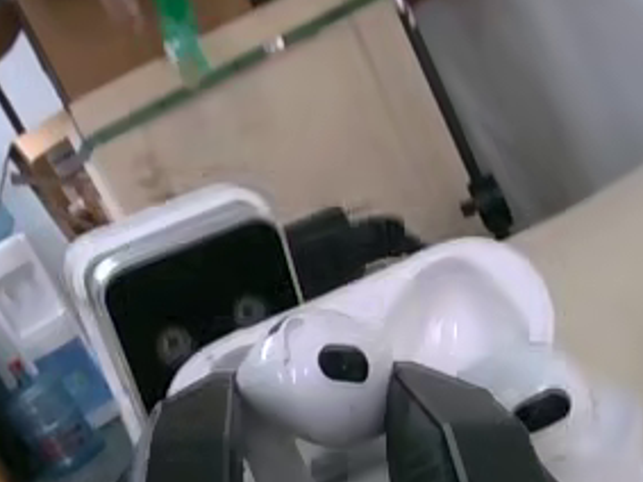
Operator: Between the spot at pixel column 257, row 101 and the spot at pixel column 532, row 344, what's the distance in cm? Digits only.
Robot: 99.8
Operator: Does the camera see the spot at pixel column 532, row 344 from a shorter distance than the spot at pixel column 157, row 221?
Robot: yes
Operator: Could you estimate how far the spot at pixel column 123, row 133 is from the camera in cm? Digits only.
Robot: 105.6
Operator: what's the real distance the spot at pixel column 123, row 133 to the spot at pixel column 157, row 221
Measure in cm. Digits only.
Robot: 88.7
Operator: How far from the camera would you say the spot at pixel column 257, row 101 is in cm? Digits only.
Robot: 109.3
Operator: what depth is the spot at pixel column 360, row 387 at
Measure in cm. Digits only.
Robot: 9.6
